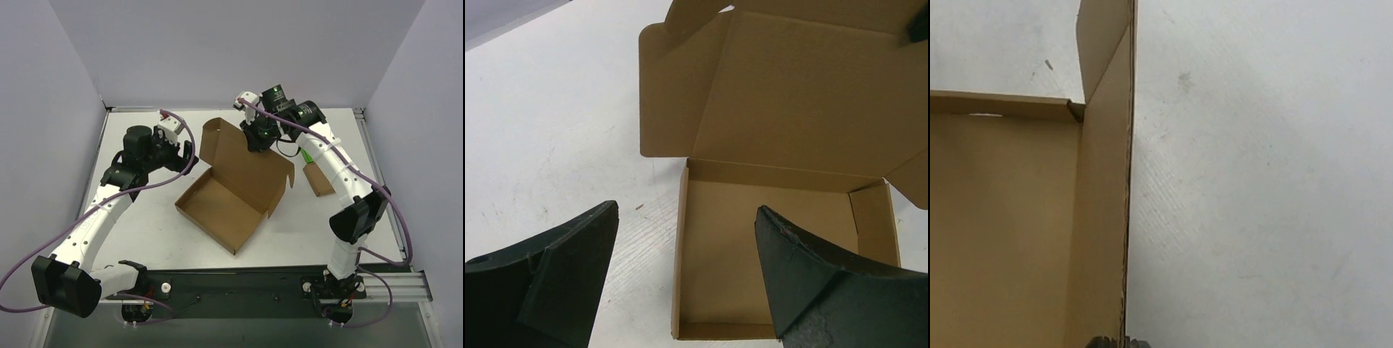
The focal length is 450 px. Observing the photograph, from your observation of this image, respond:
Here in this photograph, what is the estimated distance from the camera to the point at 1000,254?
0.380 meters

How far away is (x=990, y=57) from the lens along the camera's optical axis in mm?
394

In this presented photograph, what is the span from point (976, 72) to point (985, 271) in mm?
180

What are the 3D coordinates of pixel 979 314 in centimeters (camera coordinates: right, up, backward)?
(-16.0, -12.4, -37.5)

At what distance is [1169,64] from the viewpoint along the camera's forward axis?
404mm

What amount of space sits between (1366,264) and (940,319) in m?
0.376

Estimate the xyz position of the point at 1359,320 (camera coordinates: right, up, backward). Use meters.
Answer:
(0.170, -0.126, -0.397)

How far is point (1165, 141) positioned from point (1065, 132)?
0.295ft

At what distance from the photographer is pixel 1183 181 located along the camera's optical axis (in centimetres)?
39.7

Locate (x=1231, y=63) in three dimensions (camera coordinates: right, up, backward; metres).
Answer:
(0.063, 0.099, -0.408)

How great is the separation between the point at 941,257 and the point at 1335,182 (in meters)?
0.355

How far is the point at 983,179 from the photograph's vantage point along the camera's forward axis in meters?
0.385

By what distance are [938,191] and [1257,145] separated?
0.288 m

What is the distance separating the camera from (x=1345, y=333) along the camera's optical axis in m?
0.395

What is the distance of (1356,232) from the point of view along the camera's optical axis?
0.403 meters

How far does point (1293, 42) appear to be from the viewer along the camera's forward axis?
413 mm

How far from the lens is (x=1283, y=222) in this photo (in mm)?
399

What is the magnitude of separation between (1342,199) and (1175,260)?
156 millimetres
